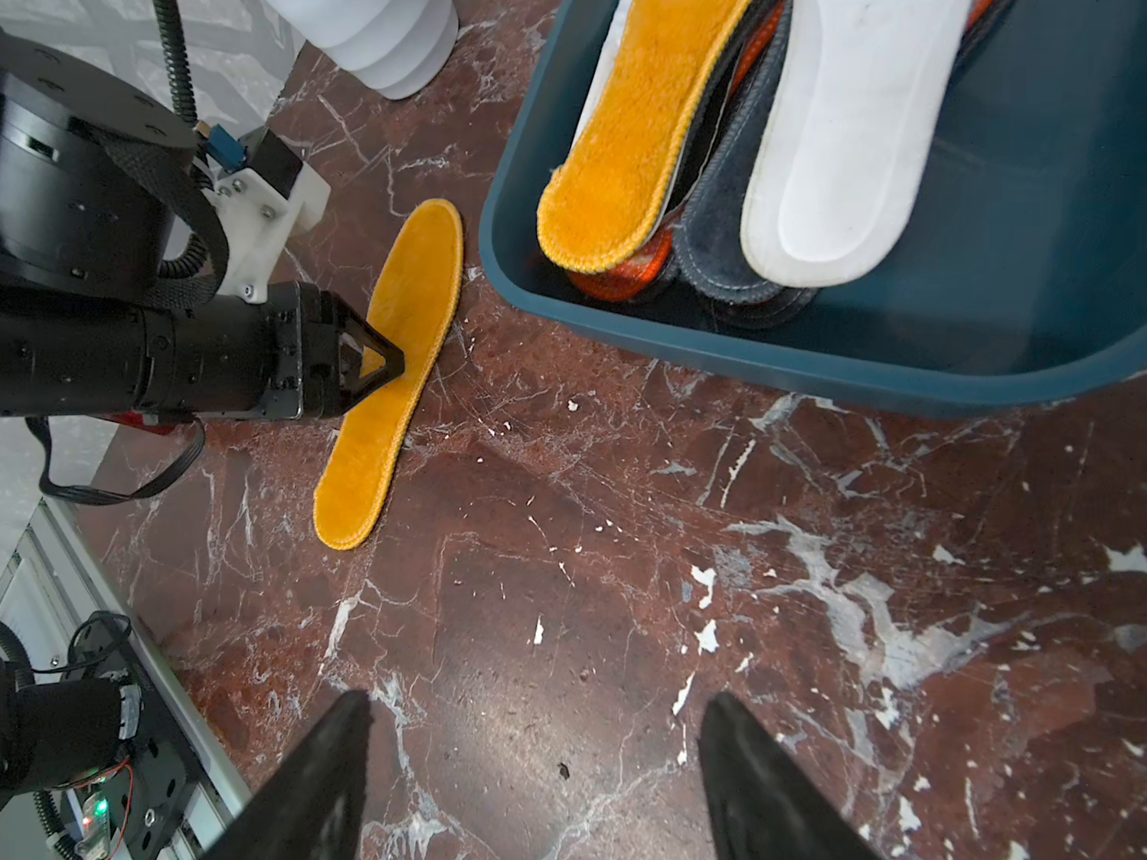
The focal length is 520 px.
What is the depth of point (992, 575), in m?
0.188
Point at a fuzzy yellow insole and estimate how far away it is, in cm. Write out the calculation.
Position in the image: (418, 289)
Edge pixels: (329, 545), (449, 202)
Apparent size = √((449 − 329)² + (545 − 202)²) = 363 px
Actual size ≈ 23.8 cm
Depth = focal length × actual size / apparent size = 520 × 23.8 / 363 = 34.1 cm
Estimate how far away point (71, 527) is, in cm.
52.5
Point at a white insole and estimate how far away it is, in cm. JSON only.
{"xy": [877, 8], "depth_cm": 21.1}
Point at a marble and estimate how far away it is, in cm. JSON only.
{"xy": [985, 605], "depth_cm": 18.7}
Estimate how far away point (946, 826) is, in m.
0.177
